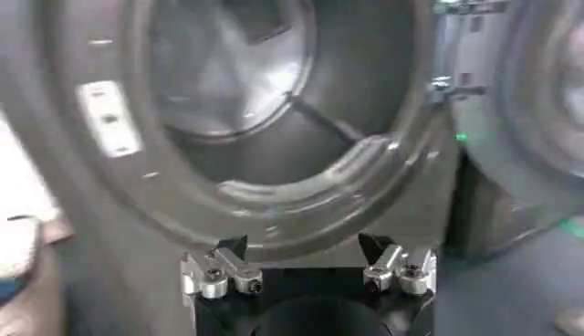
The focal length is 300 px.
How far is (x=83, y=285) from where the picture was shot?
0.875 meters

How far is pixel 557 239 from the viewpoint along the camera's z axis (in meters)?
0.871

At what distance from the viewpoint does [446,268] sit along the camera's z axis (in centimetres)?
78.3

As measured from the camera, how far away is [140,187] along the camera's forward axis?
0.367m

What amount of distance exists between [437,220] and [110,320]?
32.58 inches

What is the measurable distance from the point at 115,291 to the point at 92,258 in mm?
71

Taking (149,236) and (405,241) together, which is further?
(405,241)

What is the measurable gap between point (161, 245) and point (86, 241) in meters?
0.094

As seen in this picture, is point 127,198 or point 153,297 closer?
point 127,198

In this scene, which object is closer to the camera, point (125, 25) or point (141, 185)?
point (125, 25)

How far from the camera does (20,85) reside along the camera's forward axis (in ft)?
0.924

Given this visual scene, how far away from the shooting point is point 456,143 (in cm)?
57.0

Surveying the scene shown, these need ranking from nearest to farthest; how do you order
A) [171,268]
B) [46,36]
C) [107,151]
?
[46,36] → [107,151] → [171,268]

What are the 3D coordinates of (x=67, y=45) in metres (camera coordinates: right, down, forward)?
(-0.211, -0.119, 0.281)

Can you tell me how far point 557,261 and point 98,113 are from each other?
1.096 m

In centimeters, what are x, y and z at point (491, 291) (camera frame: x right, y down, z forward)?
(49.7, 29.9, 74.7)

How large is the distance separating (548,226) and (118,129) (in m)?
1.110

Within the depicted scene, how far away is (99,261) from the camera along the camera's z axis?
1.362 feet

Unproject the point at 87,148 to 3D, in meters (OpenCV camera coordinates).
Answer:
(-0.224, -0.026, 0.325)

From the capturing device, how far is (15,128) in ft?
1.005

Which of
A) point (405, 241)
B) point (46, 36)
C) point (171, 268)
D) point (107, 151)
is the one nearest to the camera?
point (46, 36)

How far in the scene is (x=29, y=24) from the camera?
0.264m

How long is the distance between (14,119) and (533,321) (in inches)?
40.01
